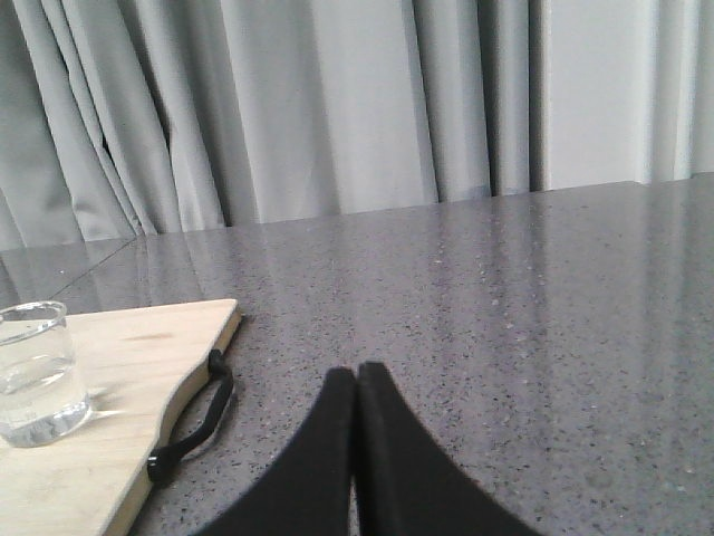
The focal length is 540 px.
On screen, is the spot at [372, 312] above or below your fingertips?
above
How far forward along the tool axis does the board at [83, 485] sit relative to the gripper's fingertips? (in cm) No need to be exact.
10cm
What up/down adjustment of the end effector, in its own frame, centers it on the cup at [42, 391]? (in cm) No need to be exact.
9cm down
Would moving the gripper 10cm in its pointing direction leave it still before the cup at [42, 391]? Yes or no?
yes
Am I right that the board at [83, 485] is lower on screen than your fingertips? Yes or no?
yes
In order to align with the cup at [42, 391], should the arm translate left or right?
left
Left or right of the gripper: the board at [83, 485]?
left
